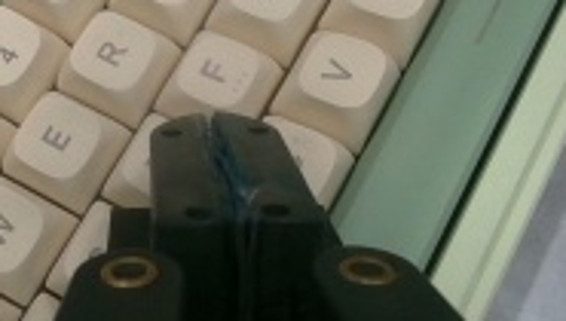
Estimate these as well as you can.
(1) Give me the range from the camera to the green space bar located at (472, 62). Reply in plain English.
Solution: Measured from the camera, the green space bar located at (472, 62) is 12 cm away.
(2) How far does the camera sit from the point at (475, 32)? Reply in plain English.
Solution: The point at (475, 32) appears at a camera distance of 12 cm.
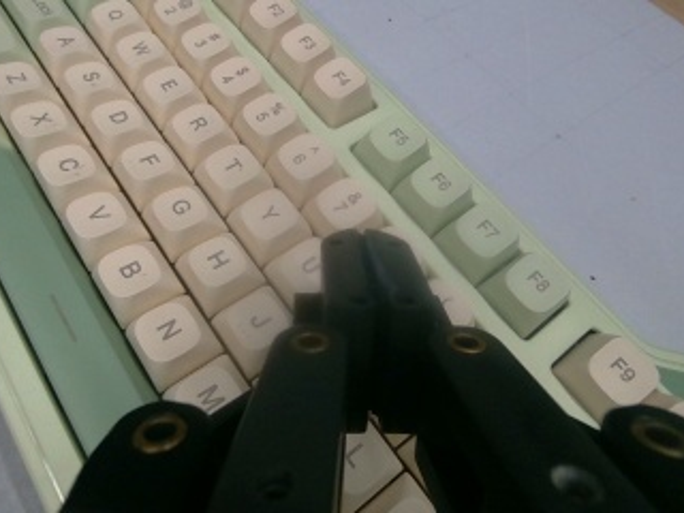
(3) Give me the range from the camera to the space bar located at (28, 251). Reply in plain English.
Solution: Measured from the camera, the space bar located at (28, 251) is 11 cm away.
(4) How far does the camera sit from the point at (43, 84)? Reply in plain English.
Solution: The point at (43, 84) appears at a camera distance of 14 cm.
